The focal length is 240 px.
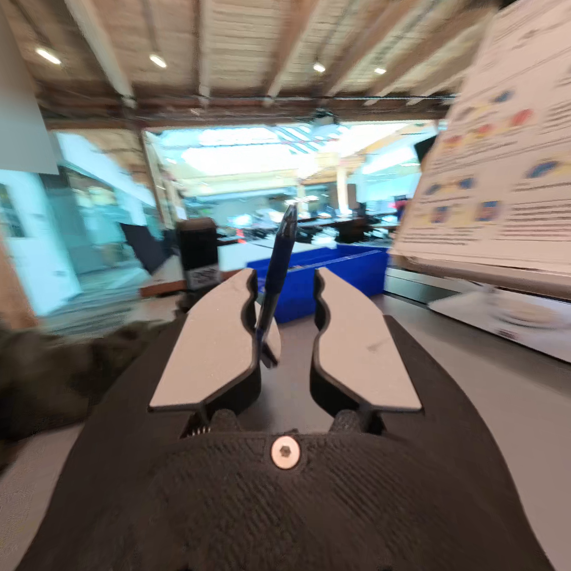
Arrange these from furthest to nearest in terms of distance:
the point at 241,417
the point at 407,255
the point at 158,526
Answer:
the point at 407,255, the point at 241,417, the point at 158,526

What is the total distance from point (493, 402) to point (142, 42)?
16.369 ft

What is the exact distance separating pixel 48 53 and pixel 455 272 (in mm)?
5076

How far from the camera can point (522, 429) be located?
0.199 m

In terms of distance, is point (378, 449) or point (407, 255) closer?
point (378, 449)

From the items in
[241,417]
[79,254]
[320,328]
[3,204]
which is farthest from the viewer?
[79,254]

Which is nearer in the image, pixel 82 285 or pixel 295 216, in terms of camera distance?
pixel 295 216

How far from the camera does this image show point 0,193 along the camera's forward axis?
341.4 cm

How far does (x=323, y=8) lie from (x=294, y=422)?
188.18 inches

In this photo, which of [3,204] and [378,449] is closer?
[378,449]

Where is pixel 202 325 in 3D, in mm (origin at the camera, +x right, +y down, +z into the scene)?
(-30, 15, 87)

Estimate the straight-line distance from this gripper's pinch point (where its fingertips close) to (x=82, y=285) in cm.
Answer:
623.3

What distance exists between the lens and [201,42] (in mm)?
3086

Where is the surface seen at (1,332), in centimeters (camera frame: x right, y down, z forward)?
(-33.3, 5.5, 28.1)

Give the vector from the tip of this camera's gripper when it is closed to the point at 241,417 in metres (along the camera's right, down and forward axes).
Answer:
(-0.047, 0.147, 0.108)

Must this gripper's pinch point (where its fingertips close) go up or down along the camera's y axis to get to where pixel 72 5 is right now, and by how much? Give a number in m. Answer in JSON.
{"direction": "up", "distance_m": 2.726}

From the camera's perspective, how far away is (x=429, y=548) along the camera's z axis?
0.127ft

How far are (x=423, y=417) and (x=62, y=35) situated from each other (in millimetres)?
5078

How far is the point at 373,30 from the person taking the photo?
11.723 ft

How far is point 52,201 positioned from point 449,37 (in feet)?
23.955

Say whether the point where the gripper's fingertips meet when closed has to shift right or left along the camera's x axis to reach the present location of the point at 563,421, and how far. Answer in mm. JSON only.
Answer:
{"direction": "right", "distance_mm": 233}

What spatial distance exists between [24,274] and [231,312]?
5.065m

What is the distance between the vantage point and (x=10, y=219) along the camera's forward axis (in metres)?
3.478

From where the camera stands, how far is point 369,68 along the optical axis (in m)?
4.617

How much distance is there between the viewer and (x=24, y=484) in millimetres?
211

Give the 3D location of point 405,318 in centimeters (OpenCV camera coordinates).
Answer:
(21.1, 5.7, 42.1)

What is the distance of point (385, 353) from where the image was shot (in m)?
0.077
